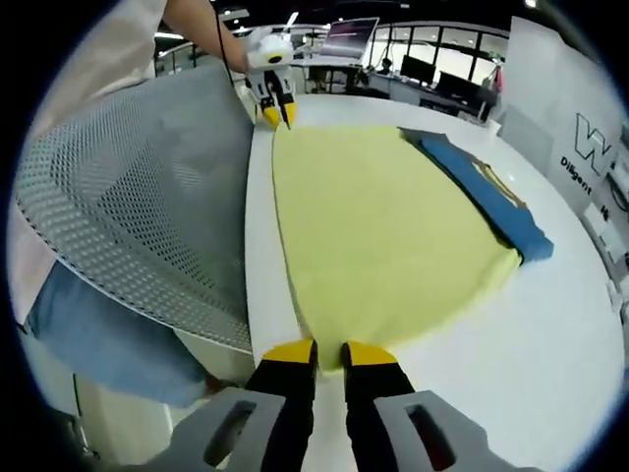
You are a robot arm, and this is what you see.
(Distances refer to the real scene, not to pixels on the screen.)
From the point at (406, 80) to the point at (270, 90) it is 269.0 cm.
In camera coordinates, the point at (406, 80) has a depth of 189.6 cm.
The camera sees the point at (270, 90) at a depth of 29.7 cm.
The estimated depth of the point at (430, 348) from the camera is 11.7 cm.
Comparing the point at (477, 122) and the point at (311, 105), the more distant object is the point at (477, 122).
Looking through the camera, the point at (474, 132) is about 58.2 cm away.
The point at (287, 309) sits 13.2 cm from the camera.
